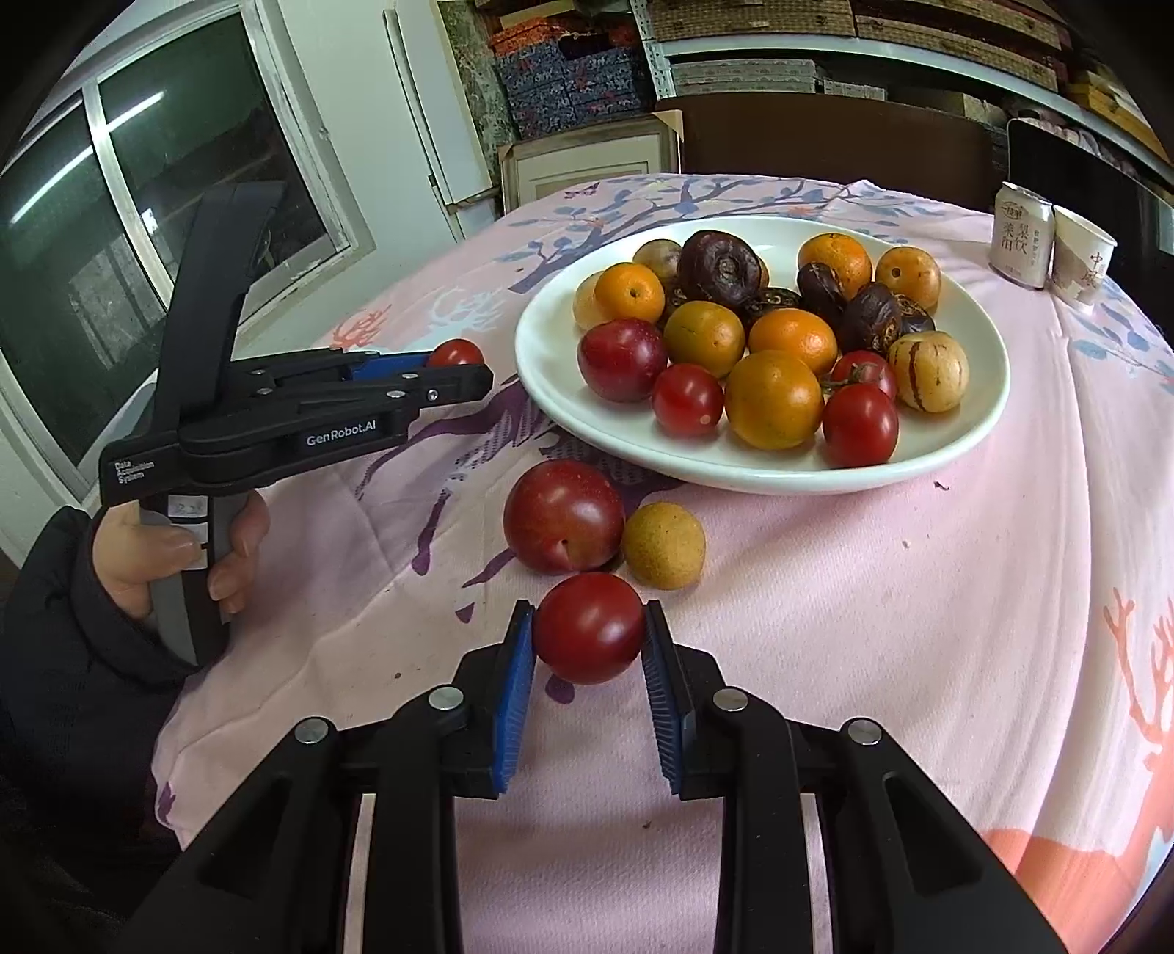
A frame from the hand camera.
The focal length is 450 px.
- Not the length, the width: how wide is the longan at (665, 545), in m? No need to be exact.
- approx. 0.03 meters
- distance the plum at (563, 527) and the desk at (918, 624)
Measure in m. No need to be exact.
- approx. 0.12 meters
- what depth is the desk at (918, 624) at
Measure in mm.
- approx. 114 millimeters
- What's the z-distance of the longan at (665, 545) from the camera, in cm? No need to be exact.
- approx. 14 centimeters
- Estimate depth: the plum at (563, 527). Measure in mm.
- approx. 143 millimeters
